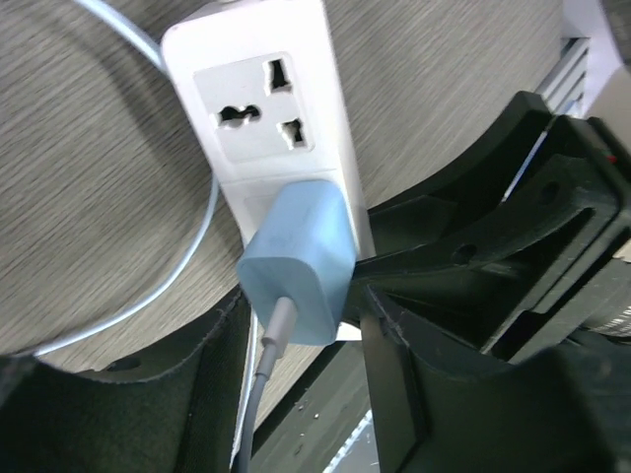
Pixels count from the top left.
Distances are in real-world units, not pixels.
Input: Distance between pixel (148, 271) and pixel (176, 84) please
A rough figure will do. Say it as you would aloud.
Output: ninety-one millimetres
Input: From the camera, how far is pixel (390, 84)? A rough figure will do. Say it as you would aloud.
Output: two hundred forty-four millimetres
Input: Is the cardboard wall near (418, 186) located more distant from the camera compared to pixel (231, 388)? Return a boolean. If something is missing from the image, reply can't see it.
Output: can't see it
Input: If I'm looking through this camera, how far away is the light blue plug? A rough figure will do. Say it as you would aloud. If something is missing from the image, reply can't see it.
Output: one hundred twelve millimetres
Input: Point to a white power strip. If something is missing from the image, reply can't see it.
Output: (267, 109)
